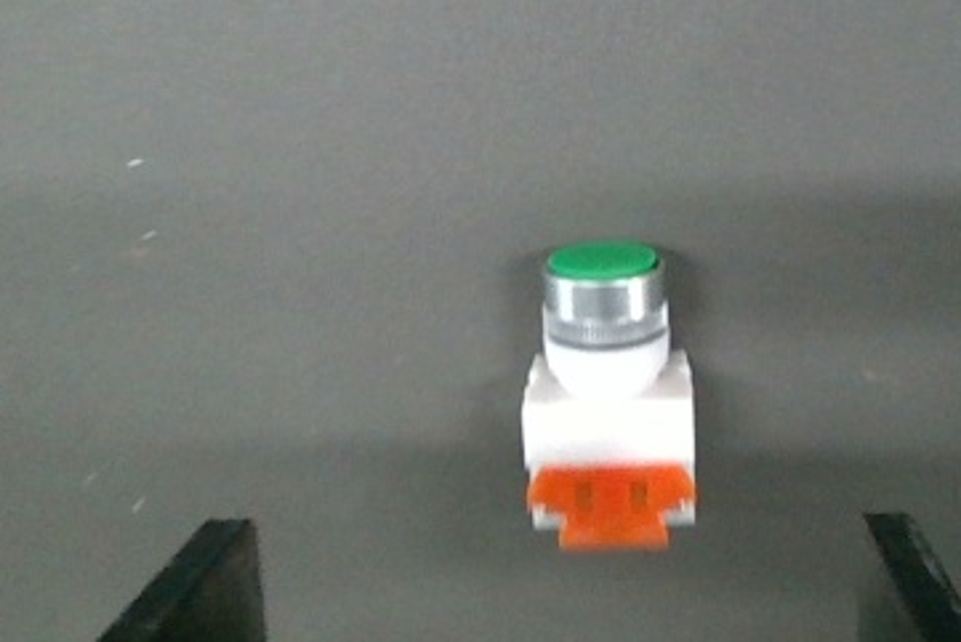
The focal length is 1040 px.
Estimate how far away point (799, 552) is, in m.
0.26
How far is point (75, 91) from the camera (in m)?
0.23
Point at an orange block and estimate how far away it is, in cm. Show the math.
Position in the image: (610, 504)
Edges: (528, 506), (685, 506)
Apparent size = 685 - 528 = 157 px
True size ≈ 3.4 cm
Distance from the camera = focal length × true size / apparent size = 1040 × 3.4 / 157 = 22.5 cm
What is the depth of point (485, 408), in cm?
24.6
